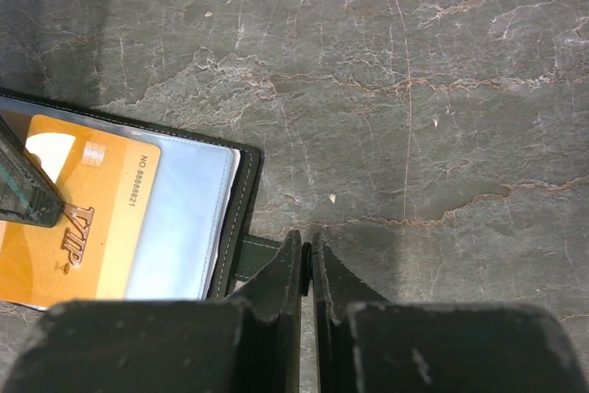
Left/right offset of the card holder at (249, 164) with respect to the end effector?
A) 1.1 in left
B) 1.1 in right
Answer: A
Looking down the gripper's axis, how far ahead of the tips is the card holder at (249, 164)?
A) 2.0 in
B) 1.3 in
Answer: B
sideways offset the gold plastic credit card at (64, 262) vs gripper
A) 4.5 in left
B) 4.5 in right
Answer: A
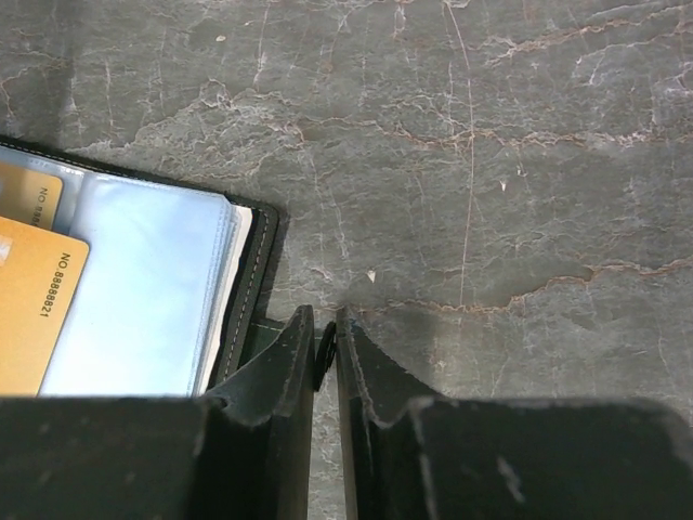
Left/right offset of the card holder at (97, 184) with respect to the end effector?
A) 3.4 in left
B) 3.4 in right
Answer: A
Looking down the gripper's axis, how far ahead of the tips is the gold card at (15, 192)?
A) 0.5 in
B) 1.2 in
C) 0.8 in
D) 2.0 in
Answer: D
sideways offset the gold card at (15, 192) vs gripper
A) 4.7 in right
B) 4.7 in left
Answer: B
